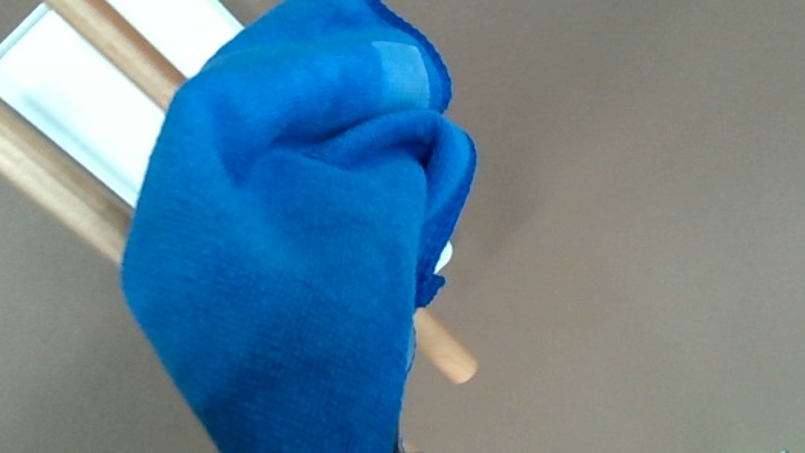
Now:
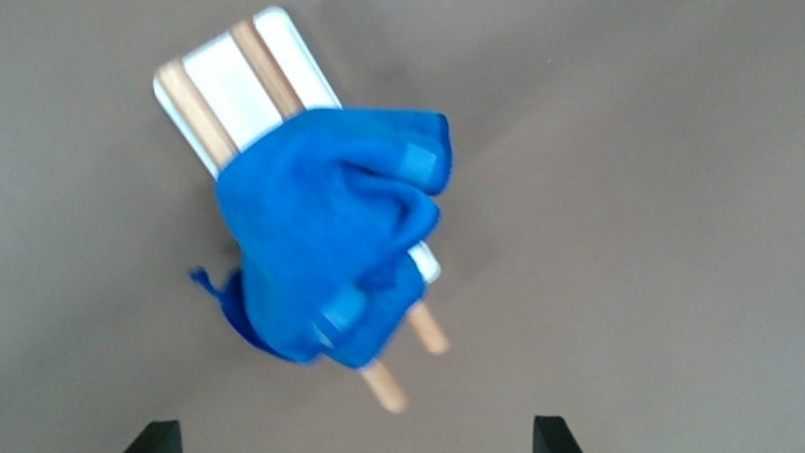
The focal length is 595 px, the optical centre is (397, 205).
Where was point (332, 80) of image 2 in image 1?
[244, 15]
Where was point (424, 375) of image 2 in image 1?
[461, 384]
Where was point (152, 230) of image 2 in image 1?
[48, 274]
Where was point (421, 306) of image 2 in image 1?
[427, 321]
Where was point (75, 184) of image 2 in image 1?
out of view
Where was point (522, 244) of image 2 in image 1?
[560, 191]
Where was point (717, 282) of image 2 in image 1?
out of view
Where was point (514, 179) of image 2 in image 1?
[534, 106]
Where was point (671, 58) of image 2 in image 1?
out of view
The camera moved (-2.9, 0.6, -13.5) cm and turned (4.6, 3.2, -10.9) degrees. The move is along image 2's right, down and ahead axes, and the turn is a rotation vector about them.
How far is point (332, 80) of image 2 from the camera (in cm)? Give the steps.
Match in image 1: (244, 15)
Lens distortion: small
Without the rotation = (244, 15) rotated by (-4.6, -3.2, 10.9) degrees = (246, 36)
Parallax in x = 246 − 332 = -86 px
Pixels from centre = 246 − 397 = -151 px
Depth = (focal length × move right − pixels from centre × move ahead) ÷ parallax = (595 × (-2.9) − (-151) × (-13.5)) ÷ (-86) = (-1725.5 − 2038.5) ÷ (-86) = -3764 ÷ (-86) = 43.8 cm
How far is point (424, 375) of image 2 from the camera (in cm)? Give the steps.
Match in image 1: (461, 384)
Lens distortion: small
Without the rotation = (461, 384) rotated by (-4.6, -3.2, 10.9) degrees = (389, 443)
Parallax in y = 443 − 375 = 68 px
Pixels from centre = 443 − 205 = 238 px
Depth = (focal length × move down − pixels from centre × move ahead) ÷ parallax = (595 × 0.6 − 238 × (-13.5)) ÷ 68 = (357 − (-3213)) ÷ 68 = 3570 ÷ 68 = 52.5 cm
